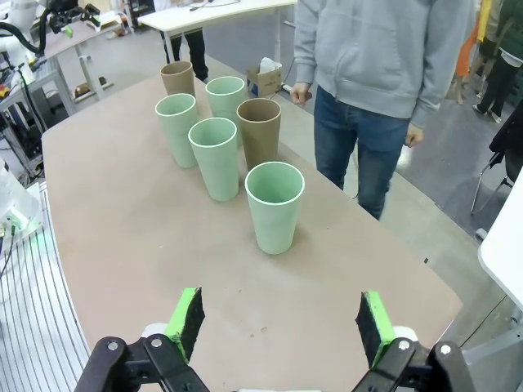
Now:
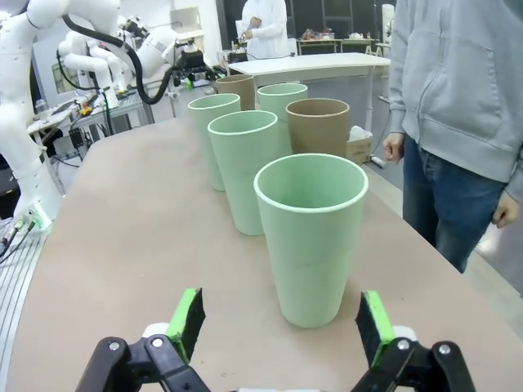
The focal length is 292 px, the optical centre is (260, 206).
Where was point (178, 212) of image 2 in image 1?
[161, 192]
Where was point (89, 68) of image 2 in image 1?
[1, 48]
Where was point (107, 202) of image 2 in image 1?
[94, 195]
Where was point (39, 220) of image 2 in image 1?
[18, 222]
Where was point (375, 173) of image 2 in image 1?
[288, 101]
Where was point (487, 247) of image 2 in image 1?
[400, 161]
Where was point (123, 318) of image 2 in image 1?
[160, 280]
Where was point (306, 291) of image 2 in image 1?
[277, 237]
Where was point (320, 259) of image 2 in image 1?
[285, 221]
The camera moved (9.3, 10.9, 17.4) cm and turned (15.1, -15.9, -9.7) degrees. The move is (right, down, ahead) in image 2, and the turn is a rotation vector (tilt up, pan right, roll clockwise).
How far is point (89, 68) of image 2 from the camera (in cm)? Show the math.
Same point in image 1: (1, 48)
Lens distortion: too large to triangulate
Depth: about 188.8 cm
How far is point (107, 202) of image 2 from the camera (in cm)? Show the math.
Same point in image 1: (94, 195)
Lens distortion: too large to triangulate
Depth: about 55.0 cm
